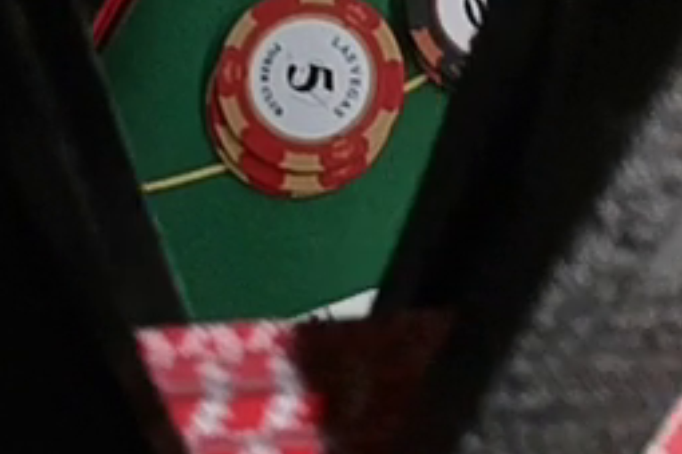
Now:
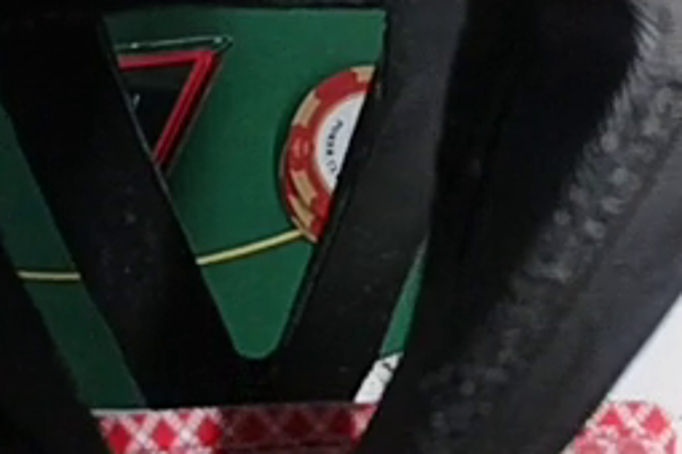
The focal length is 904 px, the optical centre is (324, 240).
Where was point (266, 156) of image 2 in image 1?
[193, 79]
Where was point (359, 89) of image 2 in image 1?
[302, 11]
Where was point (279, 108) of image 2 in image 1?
[211, 27]
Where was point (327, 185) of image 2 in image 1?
[260, 114]
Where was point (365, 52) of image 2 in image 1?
out of view
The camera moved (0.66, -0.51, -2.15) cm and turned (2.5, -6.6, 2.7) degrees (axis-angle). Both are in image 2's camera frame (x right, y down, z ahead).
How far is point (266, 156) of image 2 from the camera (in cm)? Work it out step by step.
Match in image 1: (193, 79)
Lens distortion: small
Corrected for the turn = (193, 79) rotated by (-2.5, 6.6, -2.7) degrees = (292, 125)
Parallax in y = 125 - 156 = -31 px
Pixels from centre = 125 - 240 = -115 px
Depth = (focal length * move down - pixels from centre * move ahead) / parallax = (904 * (-0.51) - (-115) * (-2.15)) / (-31) = (-461.04 - 247.25) / (-31) = -708.29 / (-31) = 22.8 cm
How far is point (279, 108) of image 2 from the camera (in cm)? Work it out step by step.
Match in image 1: (211, 27)
Lens distortion: small
Corrected for the turn = (211, 27) rotated by (-2.5, 6.6, -2.7) degrees = (307, 73)
Parallax in y = 73 - 108 = -35 px
Pixels from centre = 73 - 240 = -167 px
Depth = (focal length * move down - pixels from centre * move ahead) / parallax = (904 * (-0.51) - (-167) * (-2.15)) / (-35) = (-461.04 - 359.05) / (-35) = -820.09 / (-35) = 23.4 cm
